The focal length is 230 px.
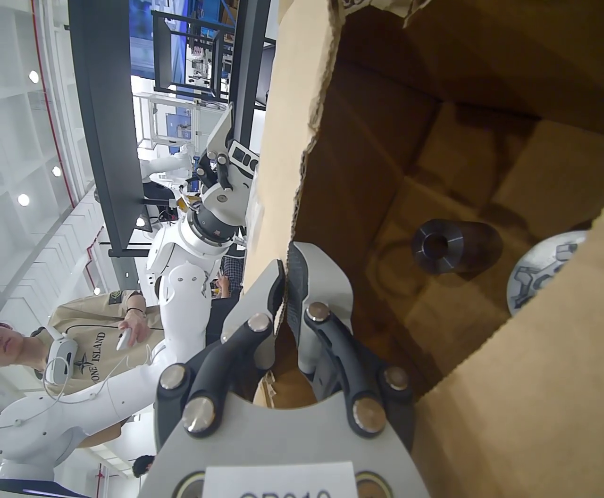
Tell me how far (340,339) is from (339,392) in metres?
0.014

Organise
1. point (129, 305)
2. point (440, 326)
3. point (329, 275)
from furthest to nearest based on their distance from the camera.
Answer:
point (129, 305) > point (440, 326) > point (329, 275)

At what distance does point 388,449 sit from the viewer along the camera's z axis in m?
0.050

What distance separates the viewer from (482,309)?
169mm

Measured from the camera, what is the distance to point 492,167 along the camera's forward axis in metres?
0.167

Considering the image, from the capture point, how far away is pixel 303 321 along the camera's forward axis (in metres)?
0.081

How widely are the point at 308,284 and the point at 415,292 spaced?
0.579 ft

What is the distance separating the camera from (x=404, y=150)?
217 millimetres

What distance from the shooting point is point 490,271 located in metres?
0.165

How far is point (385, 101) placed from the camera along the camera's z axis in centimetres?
18.6

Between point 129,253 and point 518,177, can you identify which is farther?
point 129,253

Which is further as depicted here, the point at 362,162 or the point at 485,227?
the point at 362,162

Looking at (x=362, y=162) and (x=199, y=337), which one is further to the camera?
(x=199, y=337)

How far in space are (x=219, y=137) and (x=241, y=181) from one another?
5.4 cm

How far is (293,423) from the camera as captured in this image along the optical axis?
56 mm

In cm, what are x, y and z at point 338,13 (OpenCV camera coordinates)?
(1.4, -8.1, 7.4)

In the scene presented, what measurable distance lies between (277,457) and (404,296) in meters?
0.216

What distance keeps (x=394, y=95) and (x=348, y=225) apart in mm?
124

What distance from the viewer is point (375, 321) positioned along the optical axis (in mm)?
258

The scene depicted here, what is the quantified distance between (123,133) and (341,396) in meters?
0.818

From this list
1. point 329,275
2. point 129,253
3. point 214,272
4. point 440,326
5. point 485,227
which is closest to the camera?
point 329,275

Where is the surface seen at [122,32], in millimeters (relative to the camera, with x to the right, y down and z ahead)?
(-460, -559, 536)

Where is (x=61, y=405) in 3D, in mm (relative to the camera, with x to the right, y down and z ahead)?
(-435, 297, 375)
